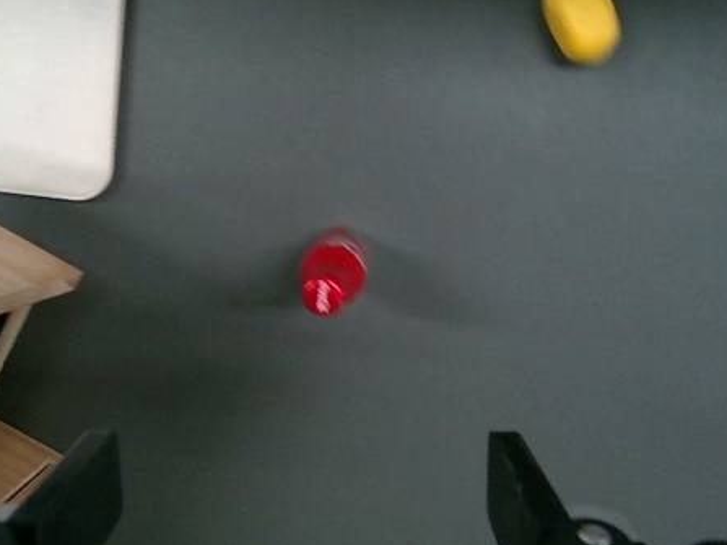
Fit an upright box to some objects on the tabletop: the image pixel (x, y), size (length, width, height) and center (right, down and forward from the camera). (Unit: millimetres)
1. red bottle: [334, 270]; [48, 37, 188]; [-22, -8, 518] mm

